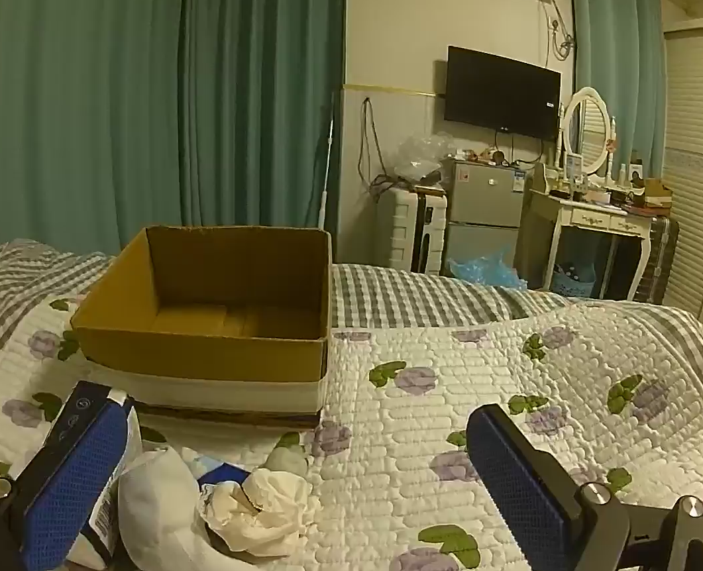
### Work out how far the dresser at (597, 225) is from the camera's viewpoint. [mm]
1917 mm

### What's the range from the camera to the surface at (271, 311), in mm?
489 mm

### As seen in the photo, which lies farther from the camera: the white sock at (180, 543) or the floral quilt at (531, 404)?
the floral quilt

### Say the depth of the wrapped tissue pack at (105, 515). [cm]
19.0 cm

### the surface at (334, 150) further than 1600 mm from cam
yes

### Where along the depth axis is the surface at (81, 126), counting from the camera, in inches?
43.8 in

